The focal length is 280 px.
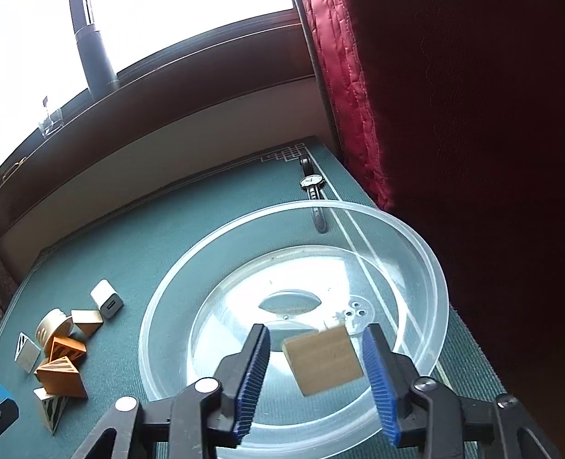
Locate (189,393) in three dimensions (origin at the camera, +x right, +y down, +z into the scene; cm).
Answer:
(-2.9, 4.7, 7.0)

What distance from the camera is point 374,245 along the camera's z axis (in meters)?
0.238

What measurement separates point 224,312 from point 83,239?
465 millimetres

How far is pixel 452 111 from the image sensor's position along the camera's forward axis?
0.830 ft

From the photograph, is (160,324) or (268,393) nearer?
(268,393)

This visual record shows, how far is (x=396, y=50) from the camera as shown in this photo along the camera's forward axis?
230 mm

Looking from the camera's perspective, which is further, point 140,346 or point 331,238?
point 331,238

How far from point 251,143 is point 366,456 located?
1.729ft

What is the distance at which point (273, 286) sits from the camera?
242 millimetres

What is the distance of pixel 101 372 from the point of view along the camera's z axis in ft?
0.693

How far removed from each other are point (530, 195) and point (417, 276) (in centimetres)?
30.9

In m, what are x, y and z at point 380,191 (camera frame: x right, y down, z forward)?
(0.120, -0.049, 0.333)

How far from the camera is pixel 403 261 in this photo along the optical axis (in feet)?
0.660

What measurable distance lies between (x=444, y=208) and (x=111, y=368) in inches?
16.25

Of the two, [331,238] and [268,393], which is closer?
[268,393]

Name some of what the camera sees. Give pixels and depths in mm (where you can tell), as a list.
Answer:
- red curtain (501,118): 248 mm
- clear plastic bowl (432,274)
- wristwatch (312,182): 365 mm
- tan wooden block (322,360): 108 mm

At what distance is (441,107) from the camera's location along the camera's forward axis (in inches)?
9.95

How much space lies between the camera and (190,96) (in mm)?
467
